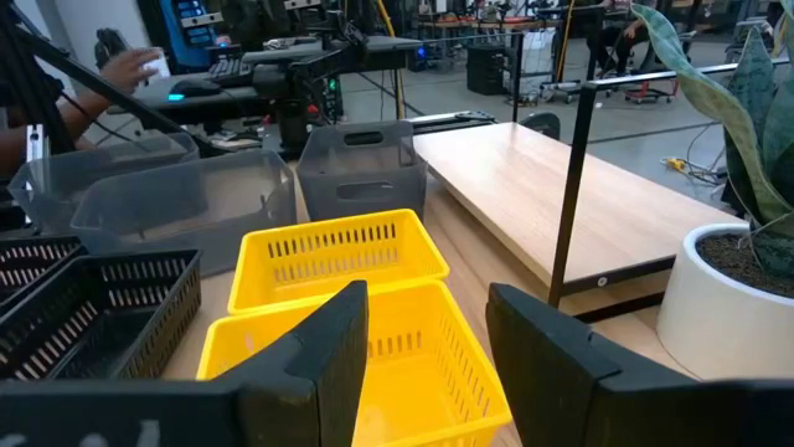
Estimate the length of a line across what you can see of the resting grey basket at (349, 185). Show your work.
Physical size ≈ 13.2 cm
Edge pixels: (298, 172), (426, 169)
Apparent size = sqrt((426 - 298)^2 + (172 - 169)^2) = 128 px
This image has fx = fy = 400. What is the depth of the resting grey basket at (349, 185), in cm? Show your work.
Distance from the camera = focal length * physical size / apparent size = 400 * 13.2 / 128 = 41.2 cm
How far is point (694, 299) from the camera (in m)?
0.255
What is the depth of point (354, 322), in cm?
8.1
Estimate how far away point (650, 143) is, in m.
2.921
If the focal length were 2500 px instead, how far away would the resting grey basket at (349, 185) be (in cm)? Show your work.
Distance from the camera = focal length * physical size / apparent size = 2500 * 13.2 / 128 = 257.8 cm
